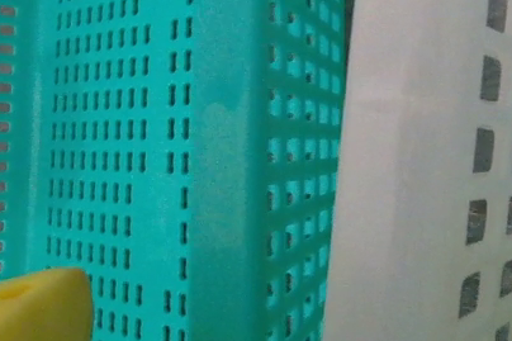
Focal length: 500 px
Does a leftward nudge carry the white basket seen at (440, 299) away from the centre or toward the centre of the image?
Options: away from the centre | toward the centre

toward the centre

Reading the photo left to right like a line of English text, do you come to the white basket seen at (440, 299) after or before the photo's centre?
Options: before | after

after

